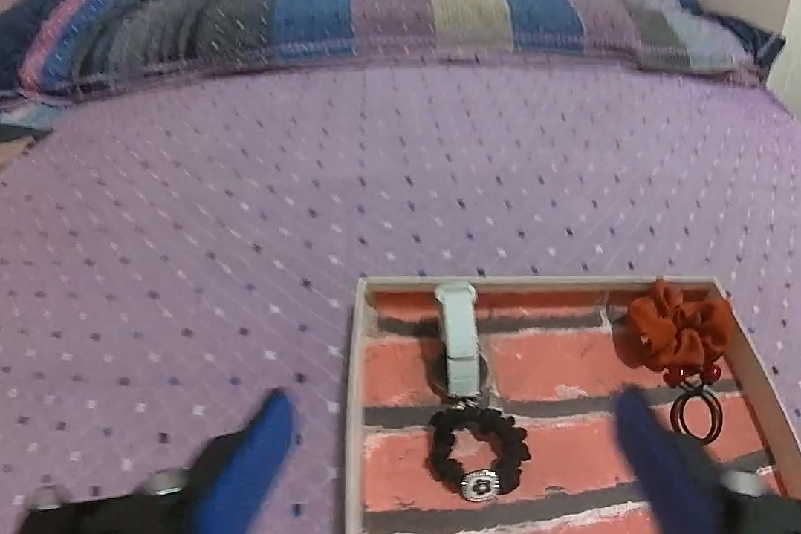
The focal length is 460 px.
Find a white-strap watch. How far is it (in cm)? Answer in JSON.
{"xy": [460, 345], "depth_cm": 31.6}
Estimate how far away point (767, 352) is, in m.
0.370
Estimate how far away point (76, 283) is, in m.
0.367
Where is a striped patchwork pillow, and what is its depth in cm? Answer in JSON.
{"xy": [347, 17], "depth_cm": 79.8}
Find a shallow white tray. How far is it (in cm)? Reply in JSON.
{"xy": [352, 422], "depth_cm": 27.0}
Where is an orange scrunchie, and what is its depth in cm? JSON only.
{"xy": [674, 329], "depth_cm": 33.6}
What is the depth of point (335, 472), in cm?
27.4
